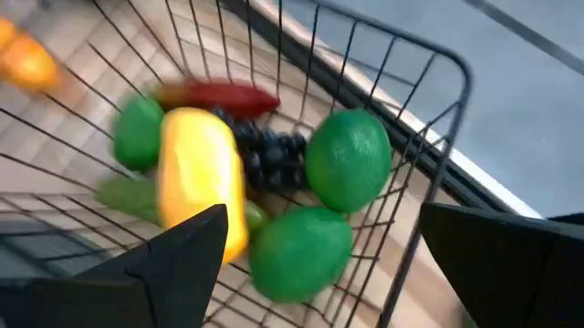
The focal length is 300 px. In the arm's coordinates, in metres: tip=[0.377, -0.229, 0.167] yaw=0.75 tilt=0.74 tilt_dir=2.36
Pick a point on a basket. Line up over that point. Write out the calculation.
Basket: at (126, 45)
Where the gripper would land: (319, 245)
Error right in the picture ≈ -0.215 m
Error up in the picture ≈ 0.228 m
Picture right, in the arm's axes = (cos(yaw), sin(yaw)) = (cos(0.75), sin(0.75)) = (0.732, 0.682)
Picture up, in the arm's axes = (-sin(yaw), cos(yaw)) = (-0.682, 0.732)
Move = error right × picture right + error up × picture up = -0.215 × (0.732, 0.682) + 0.228 × (-0.682, 0.732) = (-0.313, 0.020) m
Target = tip + move = (0.377, -0.229) + (-0.313, 0.020) = (0.064, -0.209) m
Distance to move = √((-0.313)² + 0.020²) = 0.314 m
Lined up to begin with (within 0.02 m)? 0.314 ≥ 0.02, so no
